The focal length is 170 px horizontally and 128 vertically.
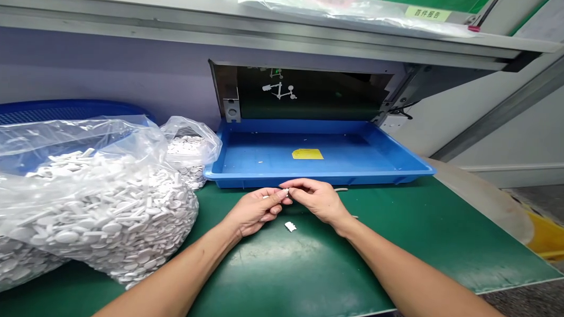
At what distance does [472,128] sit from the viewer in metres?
0.868

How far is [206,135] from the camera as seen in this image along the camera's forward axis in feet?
1.147

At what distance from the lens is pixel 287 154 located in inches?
21.43

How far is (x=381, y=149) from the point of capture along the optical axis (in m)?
0.611

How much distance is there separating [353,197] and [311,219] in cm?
14.7

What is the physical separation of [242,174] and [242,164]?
129mm

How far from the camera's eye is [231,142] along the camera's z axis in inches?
22.36

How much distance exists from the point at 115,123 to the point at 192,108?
345mm

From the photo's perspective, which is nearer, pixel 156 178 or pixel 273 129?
pixel 156 178

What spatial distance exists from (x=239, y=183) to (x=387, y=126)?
60.3 centimetres

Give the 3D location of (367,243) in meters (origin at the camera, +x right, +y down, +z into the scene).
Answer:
(0.134, 0.178, 0.253)

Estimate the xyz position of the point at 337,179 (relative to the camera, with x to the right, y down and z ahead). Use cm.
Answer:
(14.4, 7.4, 43.5)

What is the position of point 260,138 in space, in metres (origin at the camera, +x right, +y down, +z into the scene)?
(-0.080, -0.093, 0.614)

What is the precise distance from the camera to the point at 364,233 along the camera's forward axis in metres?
0.260

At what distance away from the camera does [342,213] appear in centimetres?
27.5

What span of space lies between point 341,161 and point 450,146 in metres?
0.876

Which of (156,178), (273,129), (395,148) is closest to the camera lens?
(156,178)

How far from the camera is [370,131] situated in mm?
676

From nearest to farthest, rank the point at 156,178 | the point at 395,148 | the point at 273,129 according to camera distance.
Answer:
the point at 156,178
the point at 395,148
the point at 273,129

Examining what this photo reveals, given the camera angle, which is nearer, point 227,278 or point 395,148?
point 227,278

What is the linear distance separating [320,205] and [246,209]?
4.88 inches

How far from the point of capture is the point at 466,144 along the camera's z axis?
0.960m
